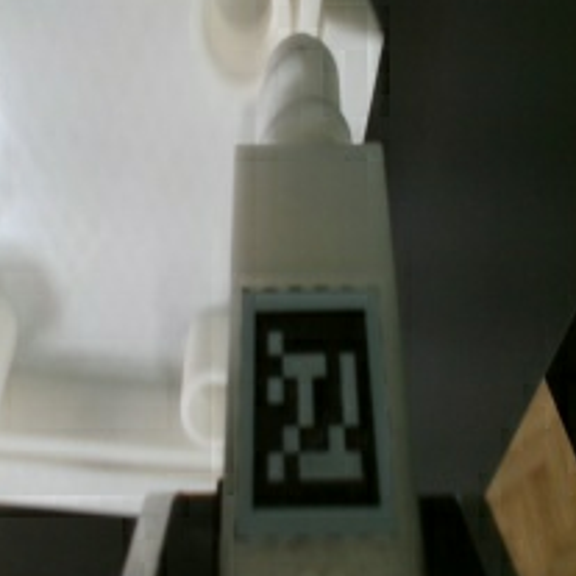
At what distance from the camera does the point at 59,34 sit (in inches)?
6.68

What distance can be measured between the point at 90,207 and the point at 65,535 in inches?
6.04

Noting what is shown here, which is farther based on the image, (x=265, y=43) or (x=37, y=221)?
(x=37, y=221)

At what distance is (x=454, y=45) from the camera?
187 millimetres

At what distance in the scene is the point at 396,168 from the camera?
0.207m

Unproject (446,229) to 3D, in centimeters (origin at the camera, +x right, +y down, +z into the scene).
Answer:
(8.0, -1.7, 22.3)

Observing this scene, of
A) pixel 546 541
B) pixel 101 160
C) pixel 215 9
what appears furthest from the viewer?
pixel 546 541

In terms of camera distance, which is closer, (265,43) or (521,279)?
(265,43)

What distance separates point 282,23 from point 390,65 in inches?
1.95

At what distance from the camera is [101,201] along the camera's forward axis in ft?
0.650

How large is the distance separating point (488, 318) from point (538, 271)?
0.093 feet

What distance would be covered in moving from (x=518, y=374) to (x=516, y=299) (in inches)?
1.46

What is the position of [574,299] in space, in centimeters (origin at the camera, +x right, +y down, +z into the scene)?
(16.0, 0.3, 24.8)

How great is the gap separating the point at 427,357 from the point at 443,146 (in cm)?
7.8

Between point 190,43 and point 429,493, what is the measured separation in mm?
231

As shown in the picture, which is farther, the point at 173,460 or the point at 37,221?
the point at 173,460

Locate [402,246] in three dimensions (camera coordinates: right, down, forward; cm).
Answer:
(5.8, -1.2, 22.5)

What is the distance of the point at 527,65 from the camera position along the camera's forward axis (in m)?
0.193

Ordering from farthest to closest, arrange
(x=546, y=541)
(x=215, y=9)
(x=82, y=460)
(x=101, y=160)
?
(x=546, y=541)
(x=82, y=460)
(x=101, y=160)
(x=215, y=9)

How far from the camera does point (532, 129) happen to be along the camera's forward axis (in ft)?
0.674

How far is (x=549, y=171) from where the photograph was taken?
0.215 meters

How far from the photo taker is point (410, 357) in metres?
0.254

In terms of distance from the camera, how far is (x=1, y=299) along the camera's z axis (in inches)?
8.36
